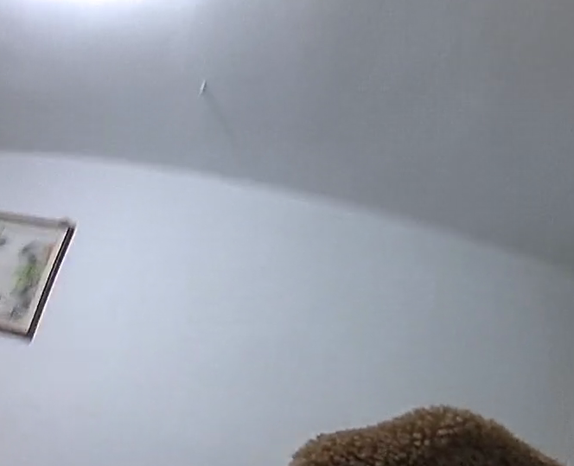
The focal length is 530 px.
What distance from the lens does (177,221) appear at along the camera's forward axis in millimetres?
2408

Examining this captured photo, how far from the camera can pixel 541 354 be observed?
2.243m

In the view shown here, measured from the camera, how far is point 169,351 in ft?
6.935

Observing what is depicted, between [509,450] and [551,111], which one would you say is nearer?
[509,450]

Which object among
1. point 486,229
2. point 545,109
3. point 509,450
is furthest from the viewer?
point 486,229

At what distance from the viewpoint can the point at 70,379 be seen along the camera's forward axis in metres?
2.025

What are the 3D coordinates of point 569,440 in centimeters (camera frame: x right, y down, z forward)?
(129.4, 87.5, 204.4)

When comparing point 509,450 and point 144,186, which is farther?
point 144,186

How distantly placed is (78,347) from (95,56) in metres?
1.227

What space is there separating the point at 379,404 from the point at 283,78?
1.365 m

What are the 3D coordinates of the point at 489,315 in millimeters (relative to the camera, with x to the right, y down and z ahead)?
(933, 348, 2319)

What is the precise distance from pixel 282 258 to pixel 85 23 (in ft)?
4.362

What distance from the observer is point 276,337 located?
2.176 m

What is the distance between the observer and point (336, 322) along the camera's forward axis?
2233mm

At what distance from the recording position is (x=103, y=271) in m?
2.262

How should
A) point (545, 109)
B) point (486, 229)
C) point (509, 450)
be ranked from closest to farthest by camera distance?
point (509, 450), point (545, 109), point (486, 229)

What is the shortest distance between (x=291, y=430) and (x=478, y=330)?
3.161 feet

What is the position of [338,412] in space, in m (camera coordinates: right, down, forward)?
(0.206, 0.715, 2.040)

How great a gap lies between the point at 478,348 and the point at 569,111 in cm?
111.3

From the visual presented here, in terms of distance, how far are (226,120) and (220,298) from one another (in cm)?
77.7

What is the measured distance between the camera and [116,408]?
1986 millimetres

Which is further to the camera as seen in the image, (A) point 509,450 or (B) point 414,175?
(B) point 414,175

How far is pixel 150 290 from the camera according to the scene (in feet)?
7.328
